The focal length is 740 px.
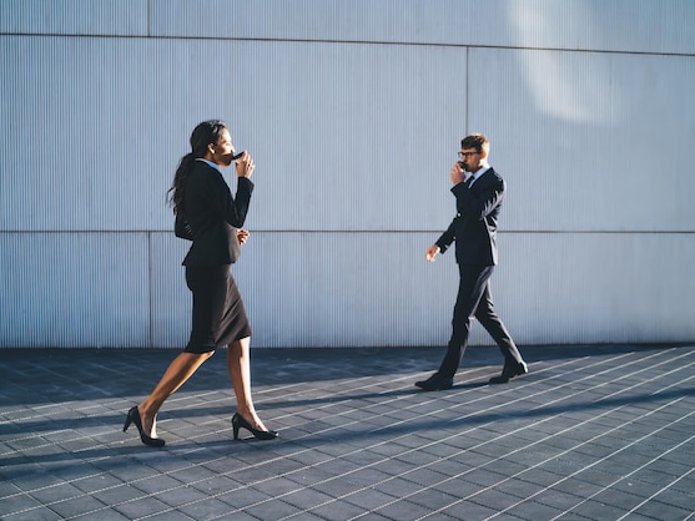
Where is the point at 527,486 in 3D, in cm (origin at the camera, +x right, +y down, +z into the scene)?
(92, 116, 377)

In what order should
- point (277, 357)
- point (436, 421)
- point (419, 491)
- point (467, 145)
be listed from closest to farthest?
point (419, 491) → point (436, 421) → point (467, 145) → point (277, 357)

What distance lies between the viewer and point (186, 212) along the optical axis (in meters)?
4.33

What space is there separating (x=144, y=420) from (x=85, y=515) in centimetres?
106

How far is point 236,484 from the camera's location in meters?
3.74

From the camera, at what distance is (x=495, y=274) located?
8020 millimetres

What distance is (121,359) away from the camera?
7.09 m

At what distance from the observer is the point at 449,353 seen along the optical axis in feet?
19.4

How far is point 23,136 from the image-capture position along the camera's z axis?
7.48 metres

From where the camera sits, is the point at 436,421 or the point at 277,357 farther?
the point at 277,357

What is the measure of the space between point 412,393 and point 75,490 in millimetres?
2881

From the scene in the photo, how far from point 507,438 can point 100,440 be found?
2.51m

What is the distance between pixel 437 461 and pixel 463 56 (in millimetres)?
5045

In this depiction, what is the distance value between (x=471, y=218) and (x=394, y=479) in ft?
8.59

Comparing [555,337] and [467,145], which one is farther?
[555,337]

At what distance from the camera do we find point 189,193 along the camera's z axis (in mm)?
4237

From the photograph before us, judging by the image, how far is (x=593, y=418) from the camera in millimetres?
5099

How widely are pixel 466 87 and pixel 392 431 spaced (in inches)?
175

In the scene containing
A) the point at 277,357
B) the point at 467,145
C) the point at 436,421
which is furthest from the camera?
the point at 277,357

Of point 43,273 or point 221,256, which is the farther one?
point 43,273

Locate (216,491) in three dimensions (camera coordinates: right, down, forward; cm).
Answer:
(-65, 115, 363)

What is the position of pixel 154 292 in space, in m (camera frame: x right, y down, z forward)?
(-2.02, 0.33, 7.67)

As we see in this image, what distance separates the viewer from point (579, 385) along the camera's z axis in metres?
6.12
